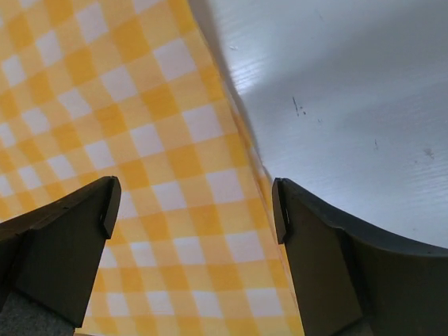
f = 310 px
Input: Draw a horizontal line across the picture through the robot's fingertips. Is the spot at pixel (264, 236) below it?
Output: Yes.
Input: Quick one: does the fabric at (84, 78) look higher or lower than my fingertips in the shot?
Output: Higher.
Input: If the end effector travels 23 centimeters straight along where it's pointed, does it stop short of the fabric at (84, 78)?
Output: No.
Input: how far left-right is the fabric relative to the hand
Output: Left by 9.4 centimeters.
